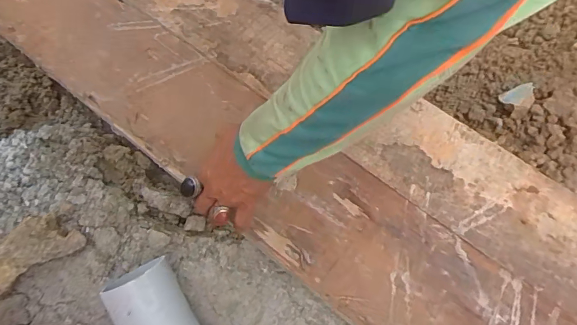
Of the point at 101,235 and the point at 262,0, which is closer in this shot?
the point at 101,235

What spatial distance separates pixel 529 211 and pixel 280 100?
1.578 feet

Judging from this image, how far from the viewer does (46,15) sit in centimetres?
71.1

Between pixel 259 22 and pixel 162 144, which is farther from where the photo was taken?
pixel 259 22

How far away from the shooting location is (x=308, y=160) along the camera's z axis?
416 millimetres

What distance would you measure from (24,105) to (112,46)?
0.588 feet

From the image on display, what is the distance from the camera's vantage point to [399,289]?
22.39 inches

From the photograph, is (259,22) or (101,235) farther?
(259,22)

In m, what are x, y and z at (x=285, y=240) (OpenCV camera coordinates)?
(-0.006, 0.110, 0.580)

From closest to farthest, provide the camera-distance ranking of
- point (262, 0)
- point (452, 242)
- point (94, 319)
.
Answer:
point (94, 319) → point (452, 242) → point (262, 0)

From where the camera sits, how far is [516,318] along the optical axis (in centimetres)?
57.4

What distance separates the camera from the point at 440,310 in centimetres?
56.3

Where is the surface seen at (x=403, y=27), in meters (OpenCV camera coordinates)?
(0.063, -0.075, 0.227)

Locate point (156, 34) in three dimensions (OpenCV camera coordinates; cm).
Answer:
(-23.7, -22.9, 70.0)

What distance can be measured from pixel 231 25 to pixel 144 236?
15.96 inches

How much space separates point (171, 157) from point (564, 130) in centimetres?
65.9

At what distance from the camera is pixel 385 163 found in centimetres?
65.7

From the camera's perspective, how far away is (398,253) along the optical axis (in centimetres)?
58.7

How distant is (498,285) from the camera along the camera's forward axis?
0.591 meters

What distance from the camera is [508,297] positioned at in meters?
0.586

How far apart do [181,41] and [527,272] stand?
2.140 ft

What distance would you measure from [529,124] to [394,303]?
43.1cm

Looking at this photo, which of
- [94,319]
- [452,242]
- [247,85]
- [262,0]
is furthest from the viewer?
[262,0]
